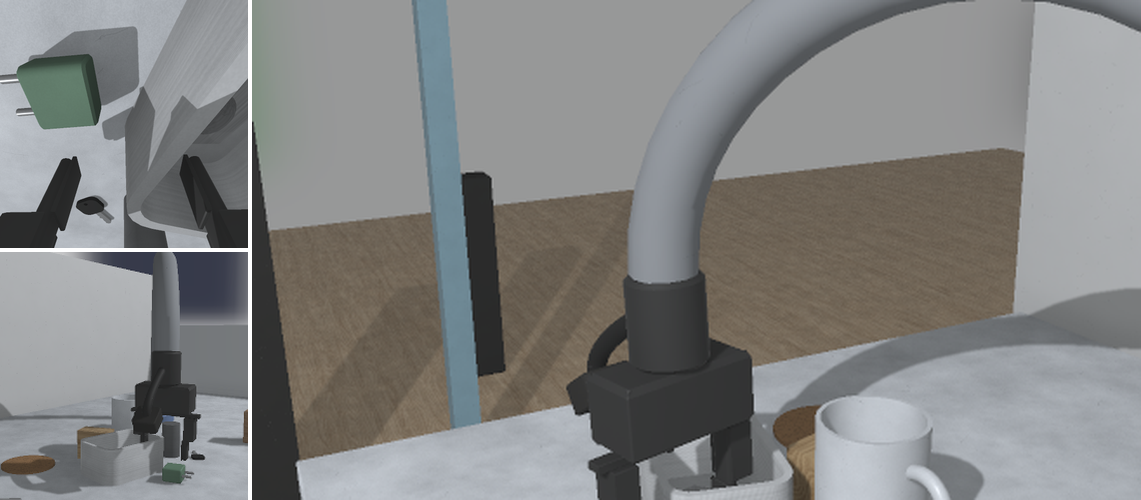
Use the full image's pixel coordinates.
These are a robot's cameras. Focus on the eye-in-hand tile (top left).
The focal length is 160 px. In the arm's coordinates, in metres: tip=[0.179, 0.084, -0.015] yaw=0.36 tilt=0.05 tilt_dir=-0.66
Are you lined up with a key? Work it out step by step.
Key: at (92, 208)
Going straight down, the gripper lands at: (129, 142)
Error right in the image: about -0.038 m
Error up in the image: about -0.082 m
Image right, in the arm's axes = (cos(yaw), sin(yaw)) = (cos(0.36), sin(0.36)) = (0.936, 0.352)
Image up, in the arm's axes = (-sin(yaw), cos(yaw)) = (-0.352, 0.936)
Move = error right * image right + error up * image up = -0.038 * (0.936, 0.352) + (-0.082) * (-0.352, 0.936) = (-0.007, -0.090) m
Goal = tip + move = (0.179, 0.084) + (-0.007, -0.090) = (0.172, -0.006) m
Length of the move = sqrt((-0.007)^2 + (-0.090)^2) = 0.090 m
Lined up (within 0.02 m)? 0.090 >= 0.02, so no
